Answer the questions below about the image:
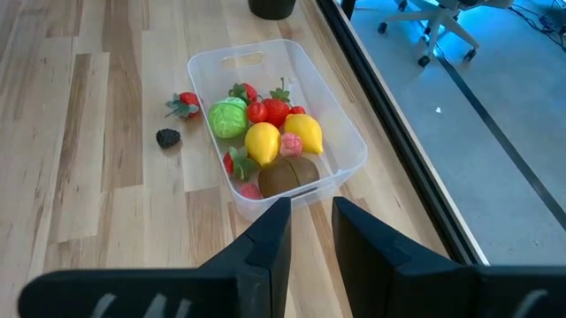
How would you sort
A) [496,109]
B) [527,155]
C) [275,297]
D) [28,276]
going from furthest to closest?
[496,109]
[527,155]
[28,276]
[275,297]

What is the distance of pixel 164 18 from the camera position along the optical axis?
47.0 cm

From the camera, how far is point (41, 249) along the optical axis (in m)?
0.273

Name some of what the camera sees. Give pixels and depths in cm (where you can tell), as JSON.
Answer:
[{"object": "strawberry", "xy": [184, 105], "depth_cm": 35.3}, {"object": "dark berry", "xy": [166, 137], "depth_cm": 33.5}, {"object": "clear tupperware", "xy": [275, 124]}]

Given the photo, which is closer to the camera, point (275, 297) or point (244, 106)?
point (275, 297)

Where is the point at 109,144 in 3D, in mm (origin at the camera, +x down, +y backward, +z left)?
(-20, -340, 213)

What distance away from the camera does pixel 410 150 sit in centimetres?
37.1

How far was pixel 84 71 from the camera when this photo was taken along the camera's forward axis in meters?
0.390

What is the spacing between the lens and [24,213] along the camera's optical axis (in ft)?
0.946

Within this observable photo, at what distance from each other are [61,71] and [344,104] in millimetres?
393

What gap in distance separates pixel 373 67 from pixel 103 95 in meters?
0.386

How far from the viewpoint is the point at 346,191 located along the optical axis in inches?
13.65

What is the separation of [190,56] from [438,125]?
151.0cm

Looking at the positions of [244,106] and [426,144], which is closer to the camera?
[244,106]

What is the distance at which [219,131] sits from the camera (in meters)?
0.337

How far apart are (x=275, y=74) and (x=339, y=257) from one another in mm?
356

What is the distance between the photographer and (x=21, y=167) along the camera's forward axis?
31.2 cm

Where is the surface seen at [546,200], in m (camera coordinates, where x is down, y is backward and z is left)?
(0.200, -1.415, -1.290)
